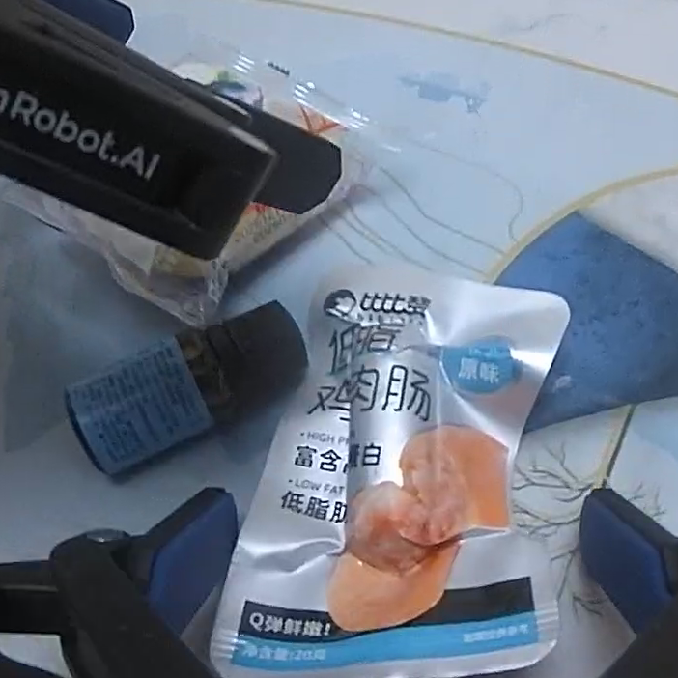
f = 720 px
- I'm about to grab the small bottle near x=187, y=386. How wide is it? Report lengths in m.
- 0.024 m
- How far does the small bottle near x=187, y=386 lie from the point of view of this shot? Report lengths in m.
- 0.165 m
